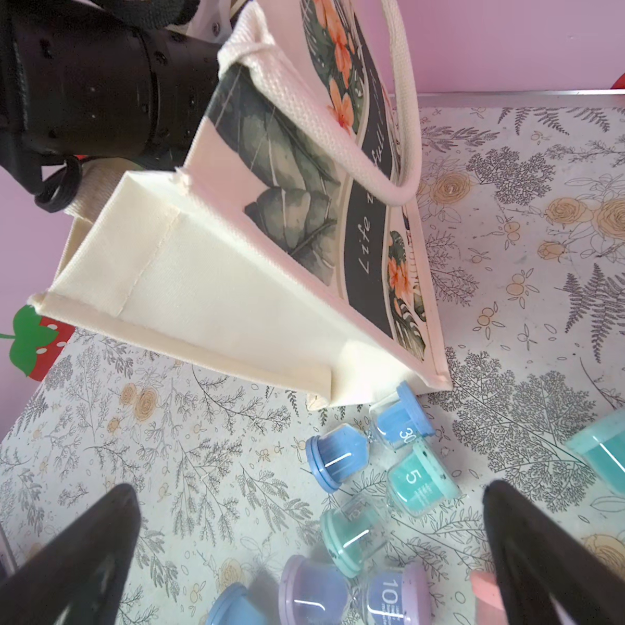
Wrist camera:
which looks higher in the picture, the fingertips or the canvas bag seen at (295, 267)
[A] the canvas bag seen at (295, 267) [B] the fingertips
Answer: [A]
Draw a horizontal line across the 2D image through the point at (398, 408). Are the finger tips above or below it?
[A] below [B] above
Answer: [A]
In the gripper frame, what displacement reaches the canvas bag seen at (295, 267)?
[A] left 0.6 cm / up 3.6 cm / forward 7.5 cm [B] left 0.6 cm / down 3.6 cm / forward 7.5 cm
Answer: [A]
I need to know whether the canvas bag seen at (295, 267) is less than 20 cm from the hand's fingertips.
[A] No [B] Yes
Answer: [B]
